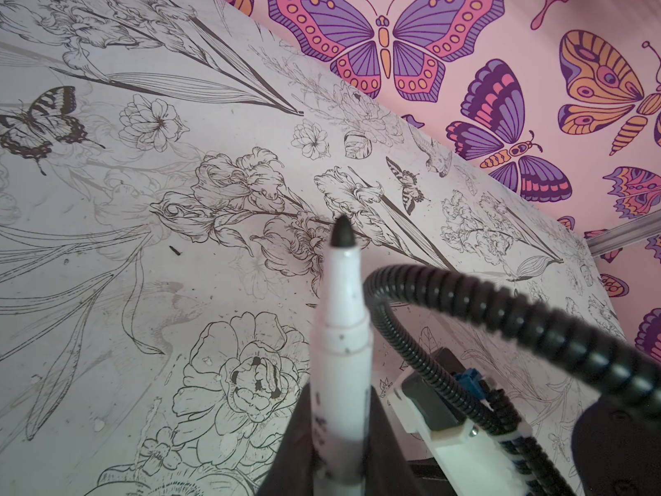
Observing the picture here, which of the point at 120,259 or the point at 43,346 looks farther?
the point at 120,259

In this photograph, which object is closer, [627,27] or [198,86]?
[198,86]

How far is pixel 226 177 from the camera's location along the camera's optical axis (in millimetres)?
286

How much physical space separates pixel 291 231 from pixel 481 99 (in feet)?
1.380

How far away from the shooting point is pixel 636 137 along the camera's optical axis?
0.488 metres

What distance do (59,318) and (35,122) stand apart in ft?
0.506

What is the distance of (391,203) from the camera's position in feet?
1.288

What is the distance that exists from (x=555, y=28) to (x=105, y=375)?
0.632m

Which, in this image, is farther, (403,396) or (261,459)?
(261,459)

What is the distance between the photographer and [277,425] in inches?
8.67

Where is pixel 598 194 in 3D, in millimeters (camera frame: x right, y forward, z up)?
(591, 596, 110)

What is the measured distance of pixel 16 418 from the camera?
16.3 centimetres

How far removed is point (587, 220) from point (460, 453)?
2.532 ft

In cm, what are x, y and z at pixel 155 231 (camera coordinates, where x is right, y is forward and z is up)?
(-14.5, 23.5, 1.3)

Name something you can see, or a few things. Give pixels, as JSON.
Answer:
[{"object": "black nib", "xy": [341, 232]}, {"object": "pen", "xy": [343, 339]}]

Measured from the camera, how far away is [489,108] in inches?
19.11

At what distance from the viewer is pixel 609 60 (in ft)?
1.332

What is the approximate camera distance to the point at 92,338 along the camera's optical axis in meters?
0.191
